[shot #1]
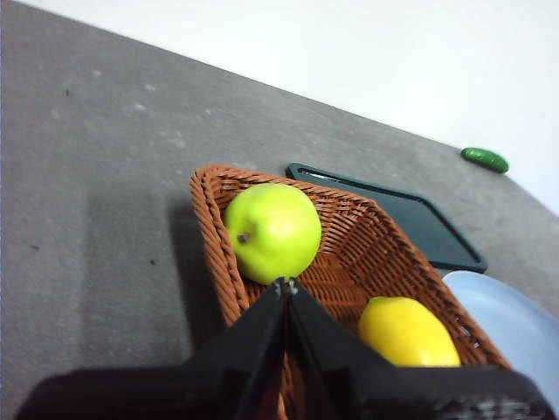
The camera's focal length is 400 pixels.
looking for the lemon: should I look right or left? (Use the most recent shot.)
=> Right
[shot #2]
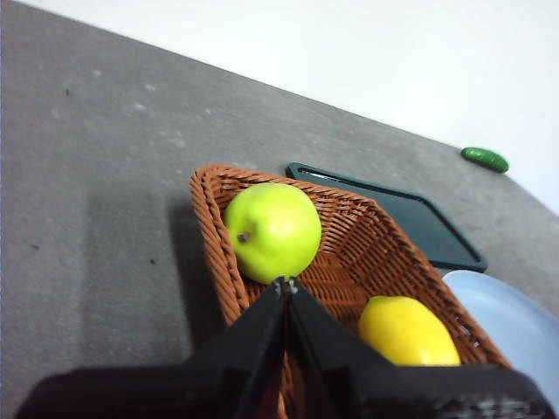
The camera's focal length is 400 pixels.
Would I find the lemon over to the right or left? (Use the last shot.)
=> Right
